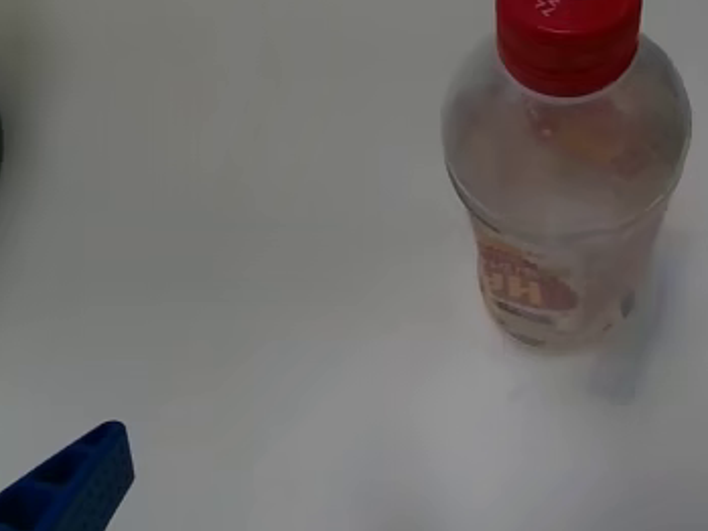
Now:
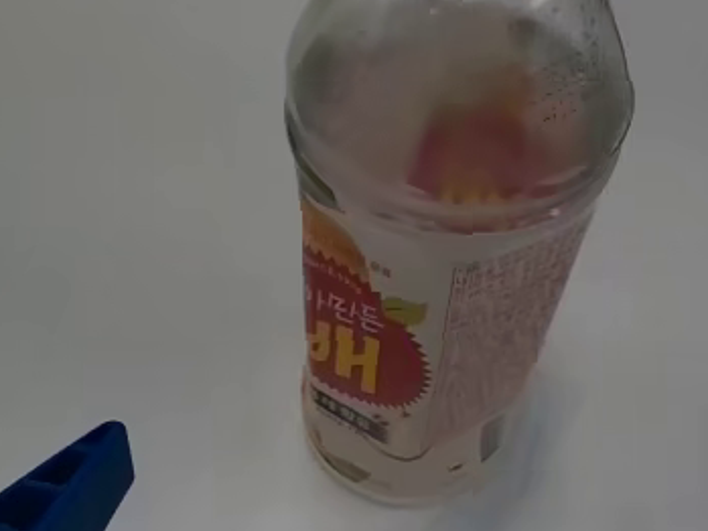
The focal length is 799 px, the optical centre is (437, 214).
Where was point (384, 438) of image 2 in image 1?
[552, 324]
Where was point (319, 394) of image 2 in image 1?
[499, 302]
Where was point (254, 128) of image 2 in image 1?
[378, 66]
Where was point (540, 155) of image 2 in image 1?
[630, 188]
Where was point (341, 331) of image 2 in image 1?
[511, 278]
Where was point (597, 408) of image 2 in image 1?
[707, 248]
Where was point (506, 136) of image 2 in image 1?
[605, 185]
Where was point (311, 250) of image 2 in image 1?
[481, 241]
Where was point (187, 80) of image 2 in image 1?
[310, 33]
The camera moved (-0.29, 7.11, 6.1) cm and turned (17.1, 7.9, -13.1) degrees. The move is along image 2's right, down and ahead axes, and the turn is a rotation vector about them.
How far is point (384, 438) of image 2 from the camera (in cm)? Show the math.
In image 1: (552, 324)
Lens distortion: small
Corrected for the turn = (552, 324) rotated by (-17.1, -7.9, 13.1) degrees = (388, 595)
Disparity in y = 595 - 438 = 157 px
Pixels from centre = 595 - 214 = 381 px
Depth = (focal length * move down - pixels from centre * move ahead) / disparity = (799 * 7.11 - 381 * 6.1) / 157 = (5680.89 - 2324.1) / 157 = 3356.79 / 157 = 21.4 cm
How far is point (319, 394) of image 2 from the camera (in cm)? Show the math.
In image 1: (499, 302)
Lens distortion: small
Corrected for the turn = (499, 302) rotated by (-17.1, -7.9, 13.1) degrees = (337, 558)
Disparity in y = 558 - 394 = 164 px
Pixels from centre = 558 - 214 = 344 px
Depth = (focal length * move down - pixels from centre * move ahead) / disparity = (799 * 7.11 - 344 * 6.1) / 164 = (5680.89 - 2098.4) / 164 = 3582.49 / 164 = 21.8 cm
